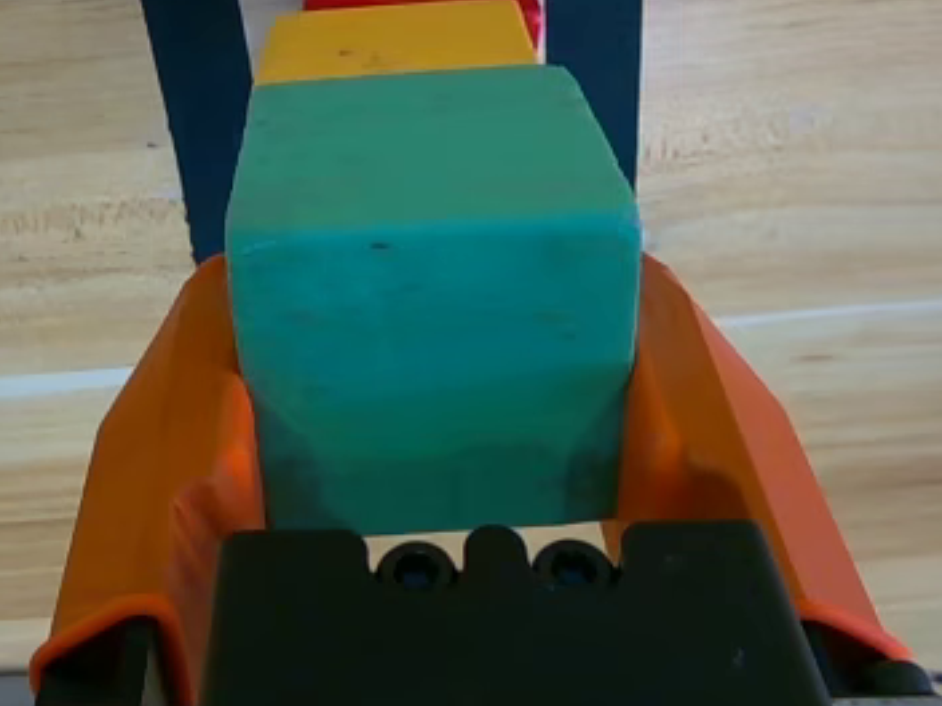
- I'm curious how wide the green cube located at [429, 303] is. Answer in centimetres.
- 4.1 cm.
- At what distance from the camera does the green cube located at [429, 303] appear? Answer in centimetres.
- 10.8 cm.
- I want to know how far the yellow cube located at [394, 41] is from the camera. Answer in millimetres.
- 157 mm.
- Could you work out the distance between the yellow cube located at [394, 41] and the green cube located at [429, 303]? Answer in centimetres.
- 6.1 cm.
